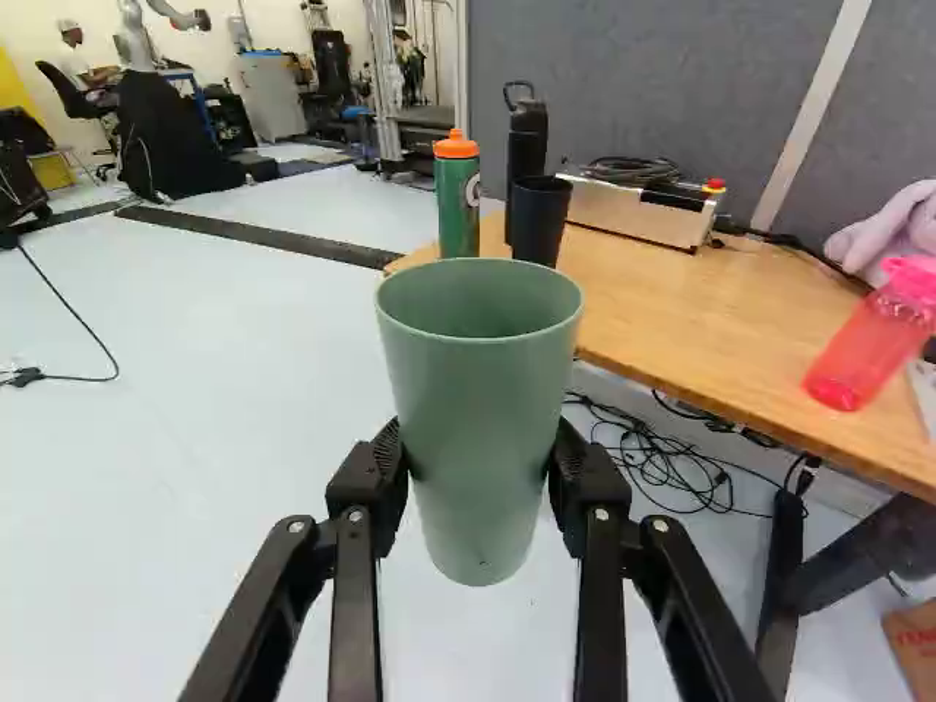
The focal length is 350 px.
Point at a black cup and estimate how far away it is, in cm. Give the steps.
Position in the image: (541, 196)
Opposite edges: (511, 213), (563, 224)
Span in the image = sqrt((563 - 511)^2 + (224 - 213)^2) = 53 px
Real span: about 7.8 cm
Depth = focal length * real span / span in the image = 350 * 7.8 / 53 = 51.5 cm
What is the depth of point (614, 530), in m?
0.119
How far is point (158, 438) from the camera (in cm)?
114.0
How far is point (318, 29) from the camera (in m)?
4.472
